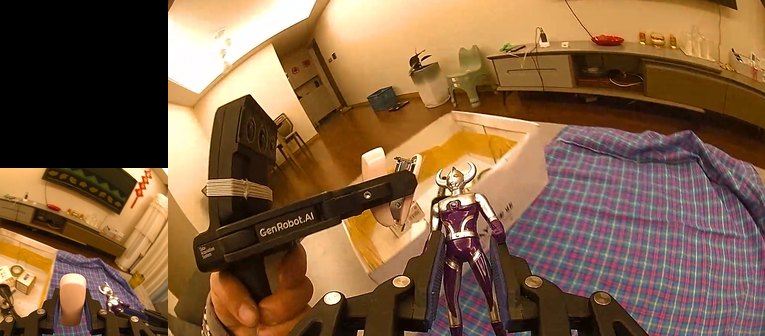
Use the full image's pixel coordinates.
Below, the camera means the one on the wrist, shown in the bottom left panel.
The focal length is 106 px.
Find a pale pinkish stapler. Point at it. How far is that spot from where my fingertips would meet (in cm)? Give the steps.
Where the fingertips would meet: pixel (70, 291), depth: about 13.1 cm
Pale pinkish stapler: pixel (72, 301), depth: about 9.7 cm
Forward = object depth - fingertip depth = 9.7 - 13.1 = -3.4 cm
Right of the fingertips: about 0.2 cm
Down from the fingertips: about 0.0 cm
Straight-line distance = sqrt(forward^2 + right^2 + down^2) = sqrt((-3.4)^2 + 0.2^2 + 0.0^2) = 3.4 cm
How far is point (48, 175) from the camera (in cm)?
109.3
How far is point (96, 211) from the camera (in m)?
1.61
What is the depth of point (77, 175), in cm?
111.8
